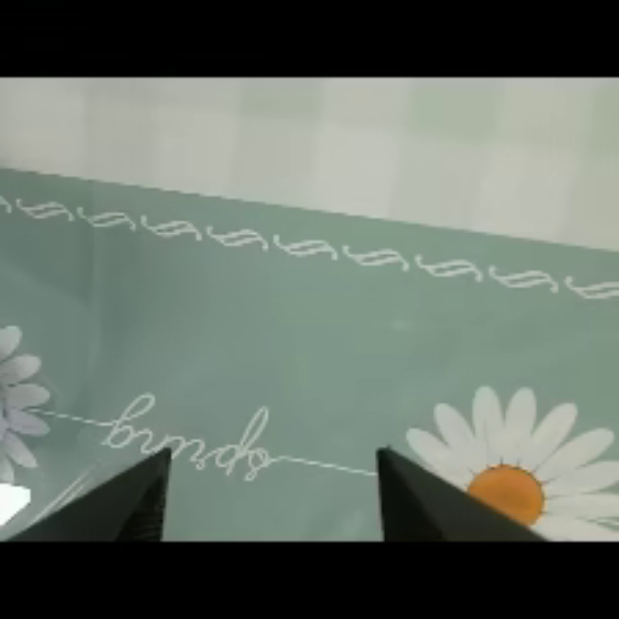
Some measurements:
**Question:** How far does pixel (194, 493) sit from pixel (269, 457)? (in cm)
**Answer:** roughly 5.2 cm

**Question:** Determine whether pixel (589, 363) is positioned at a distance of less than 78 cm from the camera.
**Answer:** yes

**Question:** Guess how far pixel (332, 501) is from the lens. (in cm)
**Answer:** roughly 36.5 cm

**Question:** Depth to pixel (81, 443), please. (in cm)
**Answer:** roughly 38.1 cm

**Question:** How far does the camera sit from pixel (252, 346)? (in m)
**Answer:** roughly 0.348 m

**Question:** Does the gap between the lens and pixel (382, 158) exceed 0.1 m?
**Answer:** yes

